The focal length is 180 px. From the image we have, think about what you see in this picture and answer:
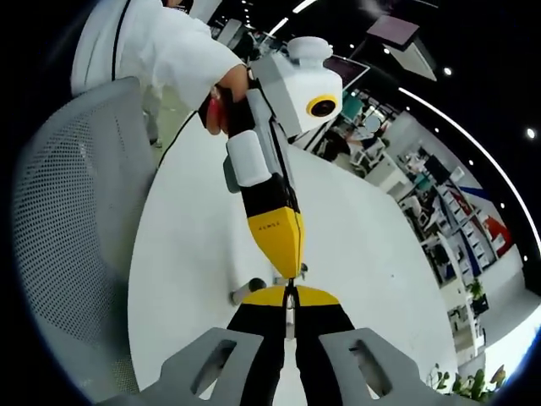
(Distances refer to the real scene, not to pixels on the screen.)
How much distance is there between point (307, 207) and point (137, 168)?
346mm

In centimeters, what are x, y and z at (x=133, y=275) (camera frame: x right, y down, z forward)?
(-17.0, 7.9, 14.3)

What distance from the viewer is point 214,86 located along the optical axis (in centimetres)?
12.3

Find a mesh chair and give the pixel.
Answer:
(77, 229)

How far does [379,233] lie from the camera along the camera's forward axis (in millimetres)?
539

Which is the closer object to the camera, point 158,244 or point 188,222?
point 158,244

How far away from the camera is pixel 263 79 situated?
10.4 centimetres

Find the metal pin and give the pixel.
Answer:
(246, 293)

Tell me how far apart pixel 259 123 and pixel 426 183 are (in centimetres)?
442.0

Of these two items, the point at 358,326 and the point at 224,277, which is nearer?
the point at 224,277

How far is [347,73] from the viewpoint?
21.05 inches

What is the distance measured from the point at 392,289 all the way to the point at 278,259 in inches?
17.86

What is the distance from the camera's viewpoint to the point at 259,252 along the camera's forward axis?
263 millimetres

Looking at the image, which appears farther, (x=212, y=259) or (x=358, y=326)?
(x=358, y=326)

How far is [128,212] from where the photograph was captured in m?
0.179

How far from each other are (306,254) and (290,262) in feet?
0.717

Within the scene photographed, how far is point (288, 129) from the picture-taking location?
0.506 ft

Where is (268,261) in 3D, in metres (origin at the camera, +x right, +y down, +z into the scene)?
(-0.020, 0.082, 0.261)

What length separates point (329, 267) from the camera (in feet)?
1.044
